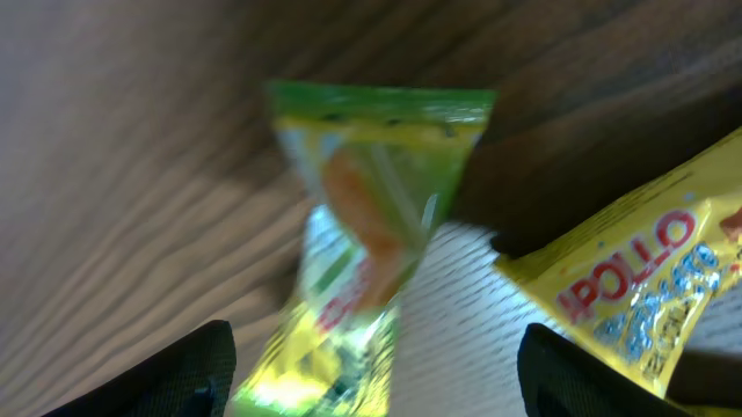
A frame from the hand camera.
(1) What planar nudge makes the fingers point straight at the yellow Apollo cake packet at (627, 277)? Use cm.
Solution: right 6.3 centimetres, up 1.7 centimetres
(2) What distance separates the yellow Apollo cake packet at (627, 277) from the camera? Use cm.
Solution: 9.2 centimetres
